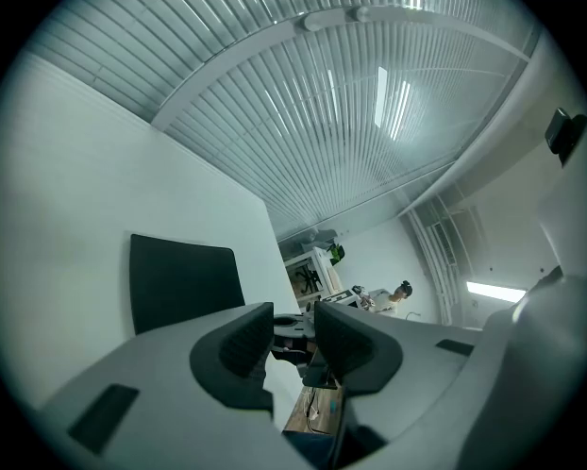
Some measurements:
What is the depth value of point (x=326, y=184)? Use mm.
692 millimeters

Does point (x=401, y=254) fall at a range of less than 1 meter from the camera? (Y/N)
N

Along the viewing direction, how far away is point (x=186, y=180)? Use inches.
9.8 inches

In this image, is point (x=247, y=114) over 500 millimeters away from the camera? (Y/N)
N

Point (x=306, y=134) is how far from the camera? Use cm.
37.2 centimeters

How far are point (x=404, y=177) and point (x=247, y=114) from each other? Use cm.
123.2 centimeters

